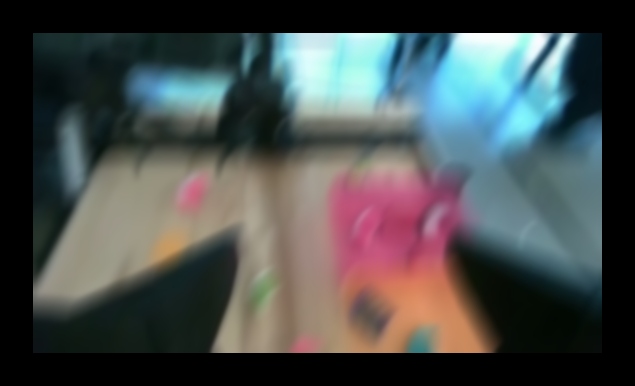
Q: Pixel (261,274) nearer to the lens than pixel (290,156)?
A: yep
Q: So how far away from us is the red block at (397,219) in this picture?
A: ~22.0 inches
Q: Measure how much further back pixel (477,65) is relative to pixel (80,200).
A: ~96.3 inches
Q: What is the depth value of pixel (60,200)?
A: ~21.3 inches
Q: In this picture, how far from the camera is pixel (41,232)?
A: ~19.7 inches
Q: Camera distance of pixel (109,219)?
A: ~20.8 inches
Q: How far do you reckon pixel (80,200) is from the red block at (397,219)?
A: ~24.1 inches
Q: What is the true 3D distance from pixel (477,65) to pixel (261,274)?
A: ~133.1 inches
